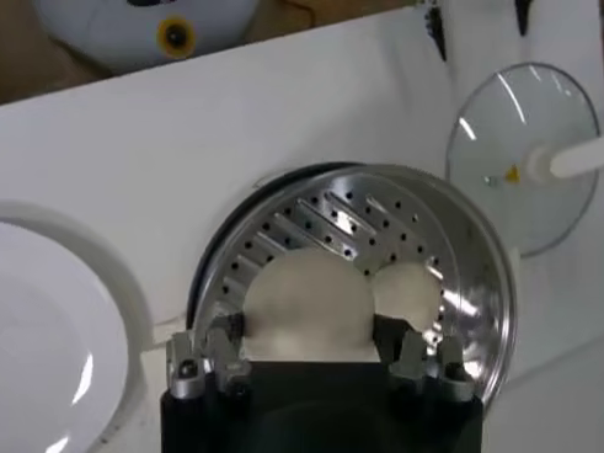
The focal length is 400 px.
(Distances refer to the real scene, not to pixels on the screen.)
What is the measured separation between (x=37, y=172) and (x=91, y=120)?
0.083 meters

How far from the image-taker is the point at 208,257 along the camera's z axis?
1.151 ft

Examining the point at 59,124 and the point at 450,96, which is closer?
the point at 59,124

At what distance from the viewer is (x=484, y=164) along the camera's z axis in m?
0.601

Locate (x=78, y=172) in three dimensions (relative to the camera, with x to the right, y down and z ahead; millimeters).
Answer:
(-254, -61, 446)

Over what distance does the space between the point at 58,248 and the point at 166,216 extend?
121 millimetres

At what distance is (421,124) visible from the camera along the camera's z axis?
1.870 feet

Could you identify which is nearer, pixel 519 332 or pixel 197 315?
pixel 197 315

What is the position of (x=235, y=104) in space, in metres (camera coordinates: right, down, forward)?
(-0.082, -0.150, 0.491)

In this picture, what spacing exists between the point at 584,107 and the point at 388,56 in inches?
14.26

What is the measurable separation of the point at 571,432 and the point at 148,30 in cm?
108.1

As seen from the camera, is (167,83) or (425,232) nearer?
(425,232)

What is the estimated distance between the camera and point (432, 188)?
34.5cm

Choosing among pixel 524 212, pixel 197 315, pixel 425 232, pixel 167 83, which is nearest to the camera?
pixel 197 315

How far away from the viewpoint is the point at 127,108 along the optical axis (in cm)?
45.4

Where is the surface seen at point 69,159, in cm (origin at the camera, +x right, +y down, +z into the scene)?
(-26.2, -7.5, 44.2)

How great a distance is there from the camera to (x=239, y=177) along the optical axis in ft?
1.650

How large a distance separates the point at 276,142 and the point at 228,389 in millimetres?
403

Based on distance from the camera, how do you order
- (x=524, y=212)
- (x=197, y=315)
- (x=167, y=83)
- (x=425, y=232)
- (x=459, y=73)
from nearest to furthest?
(x=197, y=315) < (x=425, y=232) < (x=167, y=83) < (x=459, y=73) < (x=524, y=212)

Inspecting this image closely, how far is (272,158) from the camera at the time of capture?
51.3 cm

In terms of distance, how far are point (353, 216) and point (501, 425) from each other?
0.459 metres

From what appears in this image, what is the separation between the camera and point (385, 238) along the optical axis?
408mm

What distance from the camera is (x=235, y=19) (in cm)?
95.9
